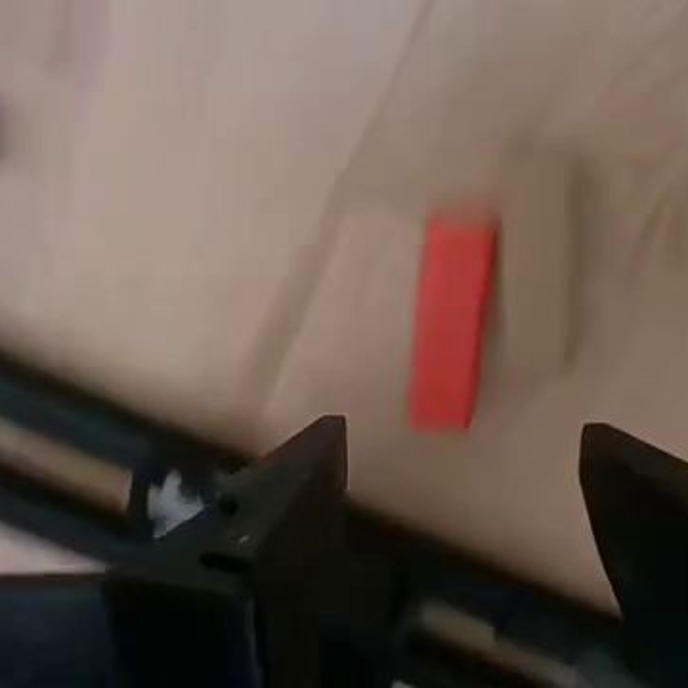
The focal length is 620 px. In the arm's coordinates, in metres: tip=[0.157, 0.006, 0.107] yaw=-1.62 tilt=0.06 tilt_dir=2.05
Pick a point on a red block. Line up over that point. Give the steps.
Red block: at (451, 344)
Going straight down, the gripper lands at: (465, 294)
Gap right in the picture ~ -0.004 m
Gap up in the picture ~ -0.017 m
Picture right, in the arm's axes = (cos(yaw), sin(yaw)) = (cos(-1.62), sin(-1.62)) = (-0.049, -0.999)
Picture up, in the arm's axes = (-sin(yaw), cos(yaw)) = (0.999, -0.049)
Move = gap right * picture right + gap up * picture up = -0.004 * (-0.049, -0.999) + (-0.017) * (0.999, -0.049) = (-0.017, 0.005) m
Target = tip + move = (0.157, 0.006) + (-0.017, 0.005) = (0.140, 0.011) m
Distance to move = sqrt((-0.017)**2 + 0.005**2) = 0.018 m
Lined up before the move (within 0.02 m)? 0.018 < 0.02, so yes
